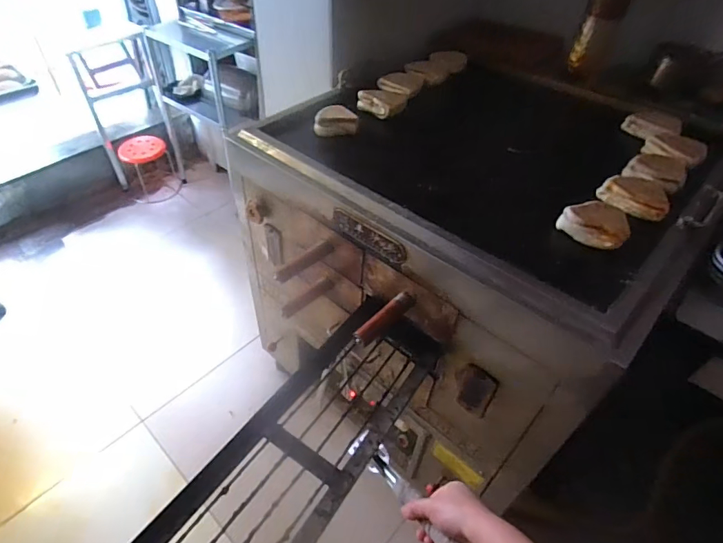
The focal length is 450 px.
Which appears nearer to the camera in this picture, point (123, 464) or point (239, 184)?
point (239, 184)

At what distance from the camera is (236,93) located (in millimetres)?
2026

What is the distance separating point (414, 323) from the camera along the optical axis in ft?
2.813

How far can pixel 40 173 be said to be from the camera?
2197 millimetres

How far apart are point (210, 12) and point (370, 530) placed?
2.193 meters

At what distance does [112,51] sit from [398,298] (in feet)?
7.786

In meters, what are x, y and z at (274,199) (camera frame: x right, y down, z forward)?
(-0.198, -0.162, 0.989)

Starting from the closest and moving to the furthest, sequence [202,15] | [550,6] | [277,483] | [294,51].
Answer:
[277,483] < [294,51] < [550,6] < [202,15]

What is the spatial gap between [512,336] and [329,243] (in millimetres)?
371

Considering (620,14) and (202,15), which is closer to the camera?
(620,14)

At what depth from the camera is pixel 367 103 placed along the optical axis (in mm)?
1068

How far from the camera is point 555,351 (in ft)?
2.284

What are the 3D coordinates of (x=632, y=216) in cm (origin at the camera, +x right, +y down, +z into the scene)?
(45.8, -9.3, 80.8)

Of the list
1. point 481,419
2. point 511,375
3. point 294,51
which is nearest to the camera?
point 511,375

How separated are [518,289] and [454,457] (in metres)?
0.492

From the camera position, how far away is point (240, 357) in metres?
1.632

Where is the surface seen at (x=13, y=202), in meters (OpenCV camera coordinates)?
(-1.797, -0.358, 2.149)

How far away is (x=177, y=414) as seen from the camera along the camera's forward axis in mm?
1485

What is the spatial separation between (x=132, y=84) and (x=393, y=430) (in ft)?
7.825

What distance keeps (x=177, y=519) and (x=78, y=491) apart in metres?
1.080

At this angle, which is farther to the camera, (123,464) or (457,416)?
(123,464)

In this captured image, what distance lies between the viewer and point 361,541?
125.9 cm

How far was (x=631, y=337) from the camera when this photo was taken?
650 millimetres
